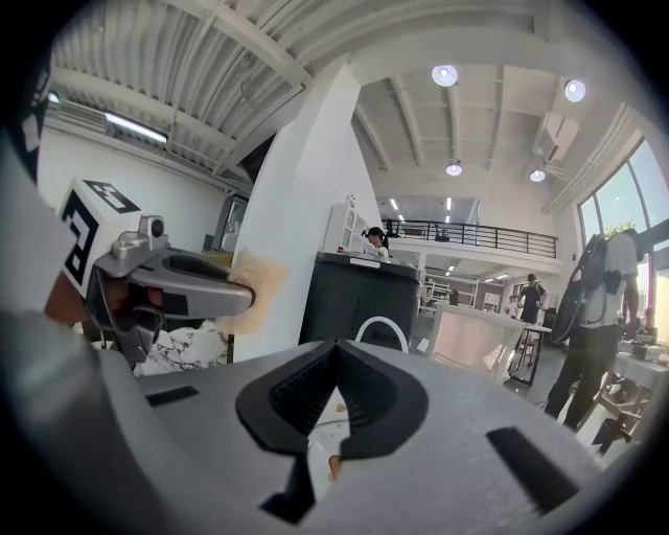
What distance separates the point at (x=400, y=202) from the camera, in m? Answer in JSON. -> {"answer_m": 6.24}
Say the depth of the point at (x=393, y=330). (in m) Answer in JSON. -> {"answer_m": 0.64}
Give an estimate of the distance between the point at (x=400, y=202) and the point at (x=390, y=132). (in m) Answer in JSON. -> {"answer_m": 2.84}
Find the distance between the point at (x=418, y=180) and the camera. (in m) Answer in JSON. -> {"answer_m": 5.32}
